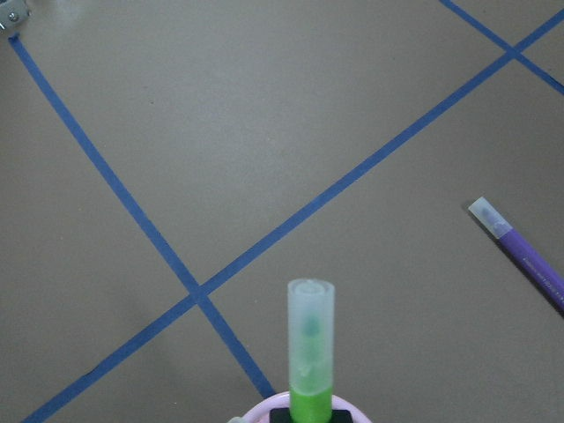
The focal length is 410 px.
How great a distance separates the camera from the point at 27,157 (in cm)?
38.7

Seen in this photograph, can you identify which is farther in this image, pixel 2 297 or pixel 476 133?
pixel 476 133

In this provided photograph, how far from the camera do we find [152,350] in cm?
31.6

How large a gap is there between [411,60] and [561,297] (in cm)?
26.4

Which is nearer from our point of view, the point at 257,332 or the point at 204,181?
the point at 257,332

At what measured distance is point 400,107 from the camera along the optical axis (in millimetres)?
403

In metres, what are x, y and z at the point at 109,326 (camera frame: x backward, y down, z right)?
(-0.323, 0.090, -0.136)

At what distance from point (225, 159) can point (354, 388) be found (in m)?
0.22

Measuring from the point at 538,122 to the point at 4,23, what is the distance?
0.57m

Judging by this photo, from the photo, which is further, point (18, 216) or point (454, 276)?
point (18, 216)

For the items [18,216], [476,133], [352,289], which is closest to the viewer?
[352,289]

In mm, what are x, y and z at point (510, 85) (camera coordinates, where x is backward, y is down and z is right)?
(-413, -130, 231)

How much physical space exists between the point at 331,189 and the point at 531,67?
10.08 inches

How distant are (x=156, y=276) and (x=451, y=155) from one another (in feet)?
0.94

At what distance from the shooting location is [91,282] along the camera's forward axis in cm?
33.8

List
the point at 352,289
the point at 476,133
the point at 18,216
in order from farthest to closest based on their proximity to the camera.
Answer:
1. the point at 476,133
2. the point at 18,216
3. the point at 352,289

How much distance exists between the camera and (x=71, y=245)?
1.151 feet

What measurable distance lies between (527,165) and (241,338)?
29.9cm

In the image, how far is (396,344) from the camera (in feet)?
1.03

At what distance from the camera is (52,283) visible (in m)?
0.34

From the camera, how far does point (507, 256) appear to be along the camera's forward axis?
0.34 metres

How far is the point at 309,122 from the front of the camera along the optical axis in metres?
0.40

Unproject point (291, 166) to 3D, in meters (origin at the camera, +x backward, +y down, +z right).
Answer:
(-0.378, -0.043, 0.009)
